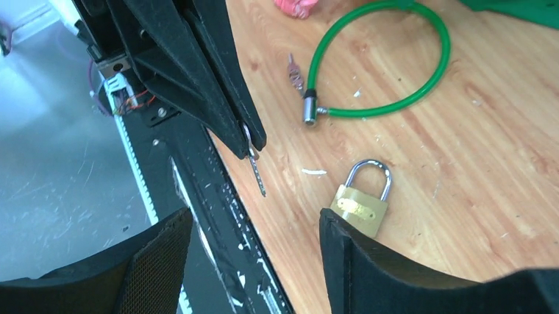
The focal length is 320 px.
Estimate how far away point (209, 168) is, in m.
0.48
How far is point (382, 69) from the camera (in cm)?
47.5
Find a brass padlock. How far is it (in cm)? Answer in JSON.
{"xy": [361, 209], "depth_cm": 40.3}
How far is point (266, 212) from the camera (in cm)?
44.3
